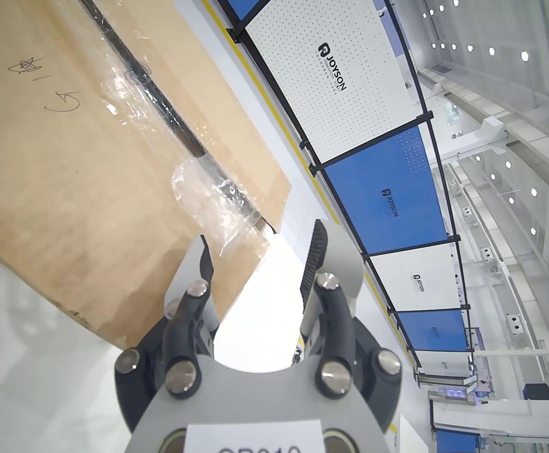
Question: Camera distance of pixel (198,153)? Round it.
Answer: Estimated at 16 centimetres.

Question: Next: pixel (394,333) or pixel (74,211), which is closer to the camera?
Answer: Should be pixel (74,211).

Question: Which is farther out, pixel (386,227) or pixel (176,161)?
Answer: I'd go with pixel (386,227).

Question: Pixel (414,137) is less than 120 centimetres from camera, true?
Answer: no

Question: How much distance separates the camera from pixel (73,119)? Round it.
Answer: Looks like 11 centimetres.

